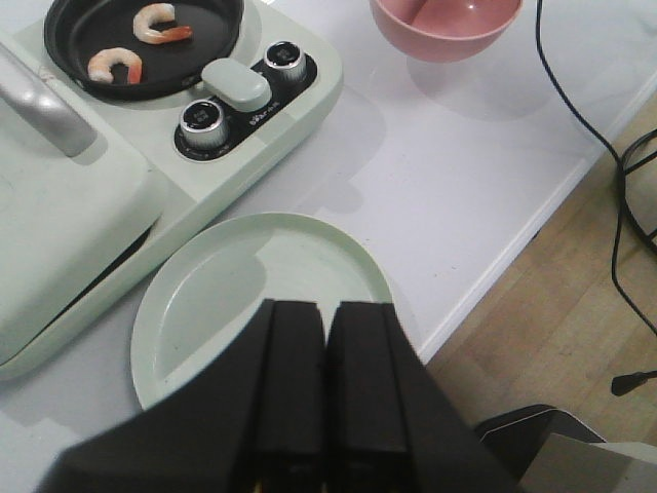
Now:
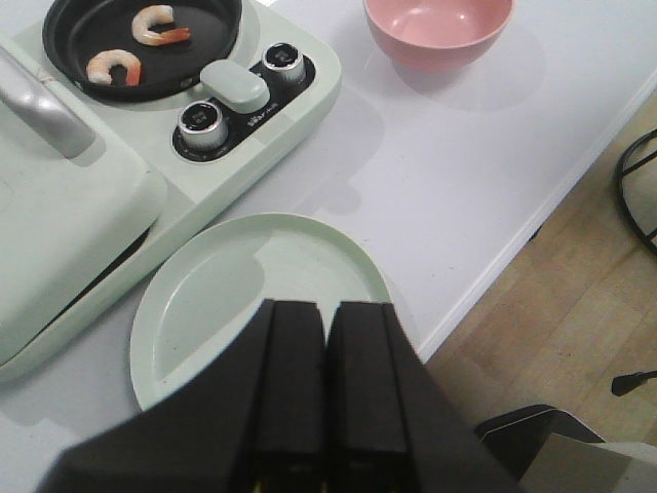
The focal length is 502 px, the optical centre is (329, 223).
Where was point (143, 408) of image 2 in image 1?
[144, 407]
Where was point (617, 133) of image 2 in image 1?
[620, 132]
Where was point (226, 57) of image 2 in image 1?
[227, 55]
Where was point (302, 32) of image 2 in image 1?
[304, 30]
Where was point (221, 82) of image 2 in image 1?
[222, 81]
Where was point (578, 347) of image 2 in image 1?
[578, 347]
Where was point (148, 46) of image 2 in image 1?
[149, 45]
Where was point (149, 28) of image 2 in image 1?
[150, 26]
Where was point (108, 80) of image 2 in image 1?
[109, 78]
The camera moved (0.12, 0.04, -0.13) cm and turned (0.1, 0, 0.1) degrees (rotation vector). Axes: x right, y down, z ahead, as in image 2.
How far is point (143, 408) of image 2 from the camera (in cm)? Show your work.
Same point in image 1: (144, 407)
Lens distortion: small
With the camera's turn undone = (144, 407) rotated by (-0.1, 0, -0.1) degrees = (144, 408)
Disparity in x = 144 - 143 = 1 px, too small to triangulate
Depth by eye ≈ 32.6 cm
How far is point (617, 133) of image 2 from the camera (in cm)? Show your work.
Same point in image 1: (620, 132)
Lens distortion: small
With the camera's turn undone = (620, 132) rotated by (-0.1, 0, -0.1) degrees = (620, 132)
Disparity in x = 620 - 617 = 3 px, too small to triangulate
Depth by eye ≈ 44.7 cm
